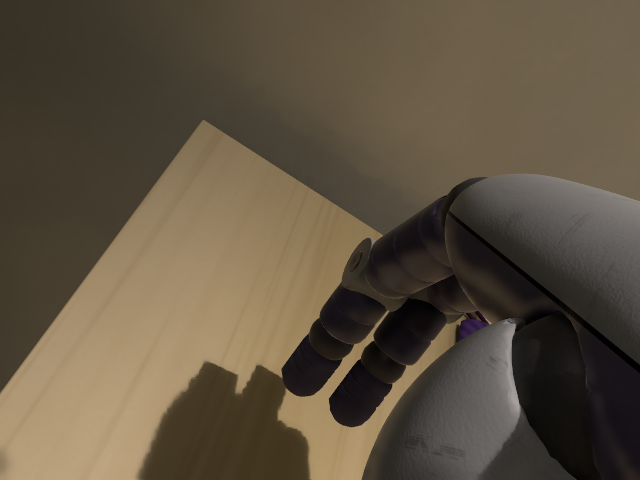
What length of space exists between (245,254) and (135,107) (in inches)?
7.66

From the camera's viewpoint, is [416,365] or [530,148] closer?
[416,365]

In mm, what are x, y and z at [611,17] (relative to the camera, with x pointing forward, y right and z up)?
(355, 176, 134)

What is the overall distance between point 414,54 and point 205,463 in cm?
28.4

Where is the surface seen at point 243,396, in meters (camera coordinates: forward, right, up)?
(0.290, -0.038, -0.077)

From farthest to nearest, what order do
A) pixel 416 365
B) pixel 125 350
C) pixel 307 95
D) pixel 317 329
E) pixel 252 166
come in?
pixel 307 95 > pixel 252 166 > pixel 416 365 > pixel 125 350 > pixel 317 329

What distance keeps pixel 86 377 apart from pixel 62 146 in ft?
1.03

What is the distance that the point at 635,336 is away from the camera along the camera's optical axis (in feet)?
0.22

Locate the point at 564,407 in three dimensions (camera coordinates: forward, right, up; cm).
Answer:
(7.4, 3.1, -2.1)

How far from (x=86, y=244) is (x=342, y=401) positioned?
1.494 ft

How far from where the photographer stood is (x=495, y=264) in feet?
0.33

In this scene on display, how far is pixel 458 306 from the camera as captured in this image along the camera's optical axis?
0.18 meters

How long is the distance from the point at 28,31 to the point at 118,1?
8.4cm

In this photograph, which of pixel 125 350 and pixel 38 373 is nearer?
pixel 38 373

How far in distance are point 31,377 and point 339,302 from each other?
0.14 metres

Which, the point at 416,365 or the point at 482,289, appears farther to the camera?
the point at 416,365

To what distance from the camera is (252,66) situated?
42.4 cm

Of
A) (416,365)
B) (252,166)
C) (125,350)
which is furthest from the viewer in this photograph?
(252,166)

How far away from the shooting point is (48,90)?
18.68 inches

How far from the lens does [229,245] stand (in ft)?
1.13

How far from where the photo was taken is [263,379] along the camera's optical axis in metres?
0.30

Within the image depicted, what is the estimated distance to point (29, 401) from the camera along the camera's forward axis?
0.775 ft

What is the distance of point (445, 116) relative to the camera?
418 mm
